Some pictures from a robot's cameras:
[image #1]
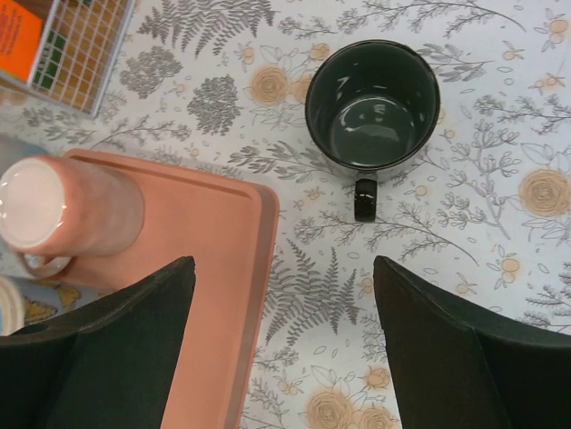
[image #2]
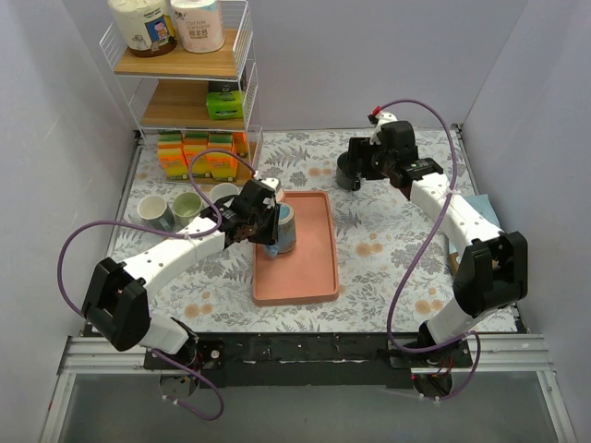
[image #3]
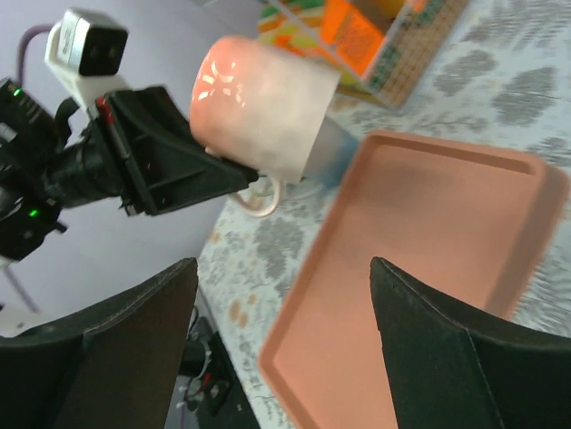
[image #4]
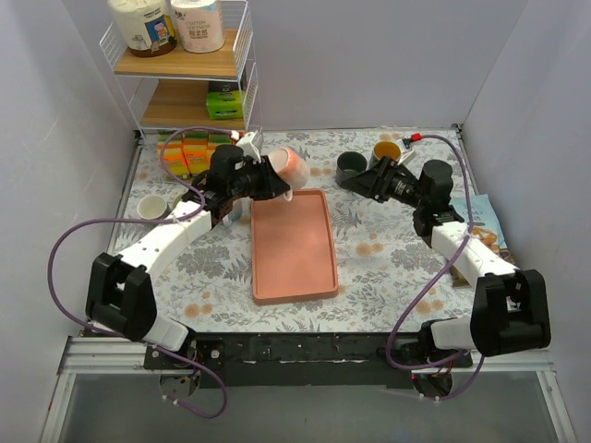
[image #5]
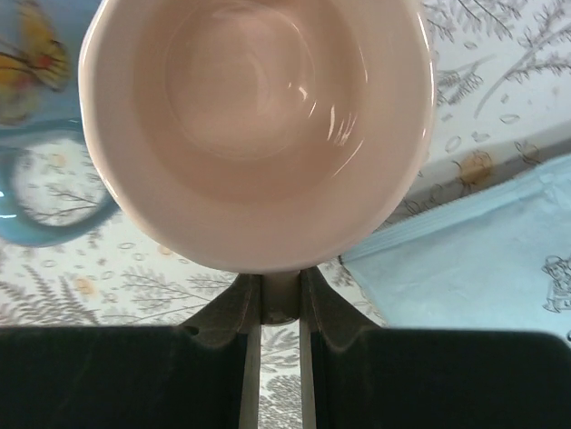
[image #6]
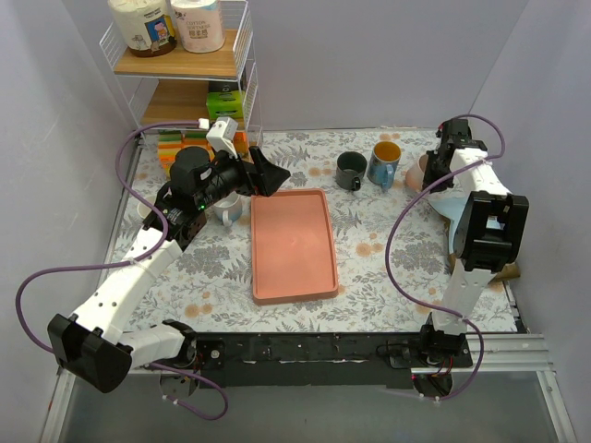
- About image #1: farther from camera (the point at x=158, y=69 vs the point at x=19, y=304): point at x=158, y=69
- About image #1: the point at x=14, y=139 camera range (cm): 37.3
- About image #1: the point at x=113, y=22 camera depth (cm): 38.9
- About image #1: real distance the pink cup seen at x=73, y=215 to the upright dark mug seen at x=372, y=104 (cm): 26.3
